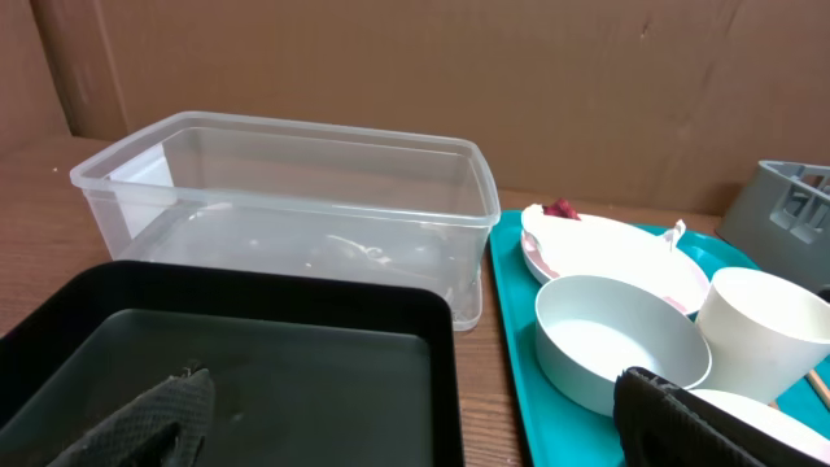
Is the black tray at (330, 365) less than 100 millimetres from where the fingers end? Nope.
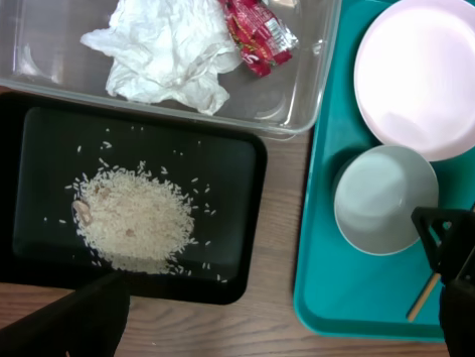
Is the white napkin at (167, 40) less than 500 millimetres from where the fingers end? Yep.
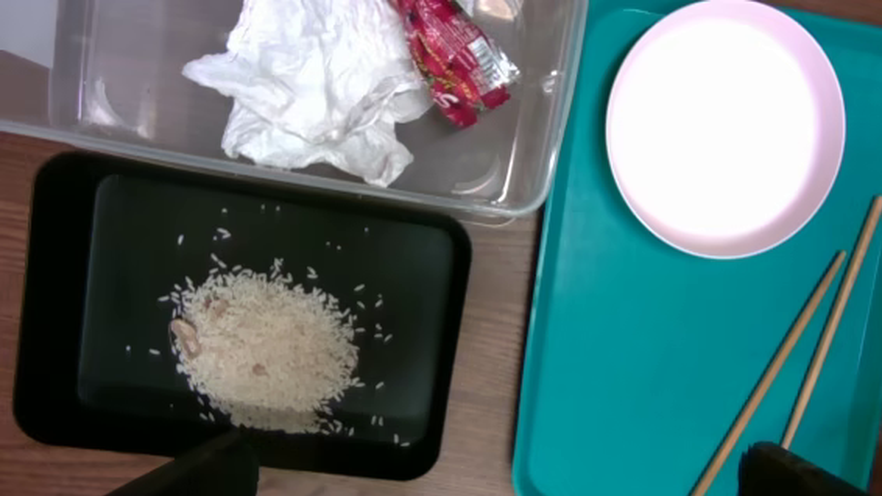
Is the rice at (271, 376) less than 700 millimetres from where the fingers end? Yep.
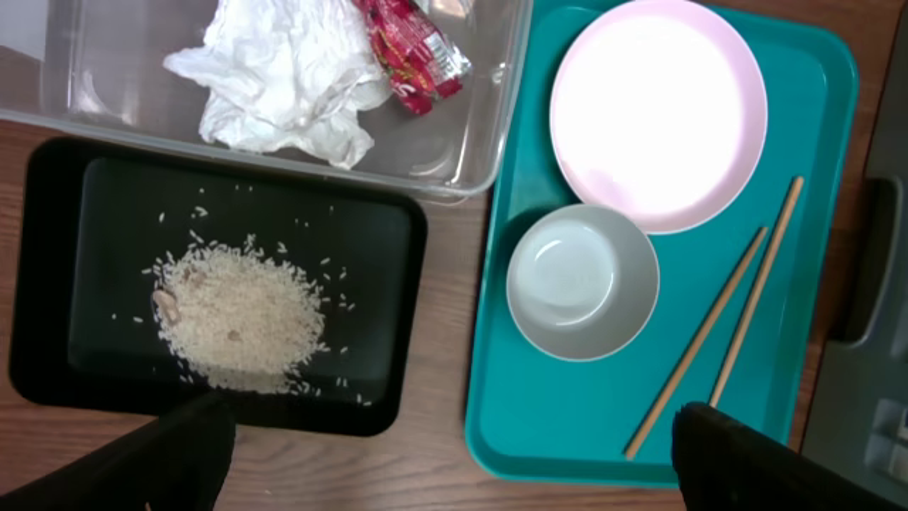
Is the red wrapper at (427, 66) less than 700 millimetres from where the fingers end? Yep.
